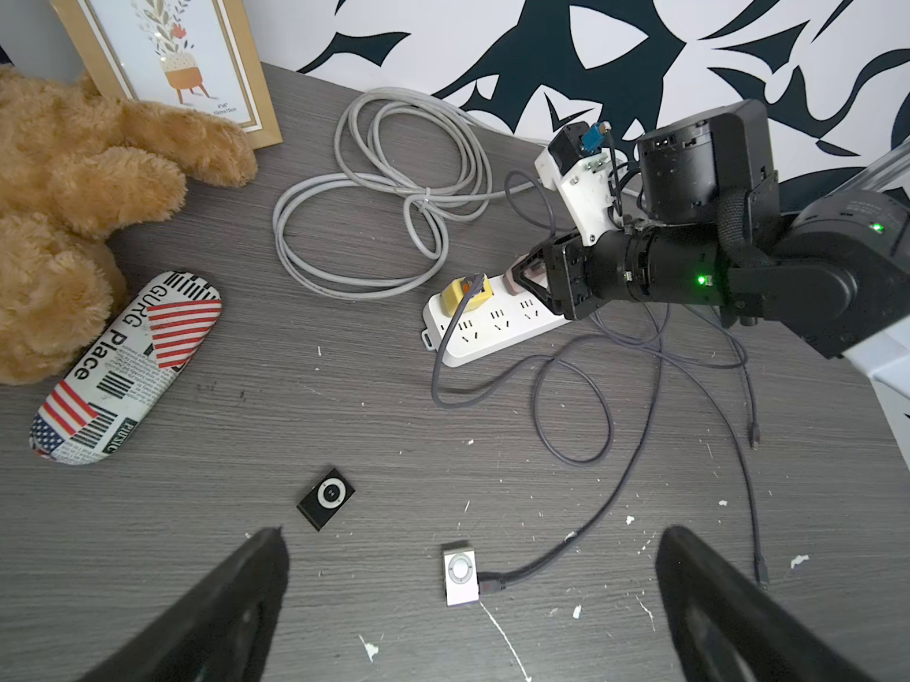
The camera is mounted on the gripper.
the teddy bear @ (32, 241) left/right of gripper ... Left
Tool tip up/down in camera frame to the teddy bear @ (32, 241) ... Up
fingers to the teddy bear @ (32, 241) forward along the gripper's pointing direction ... 20.8cm
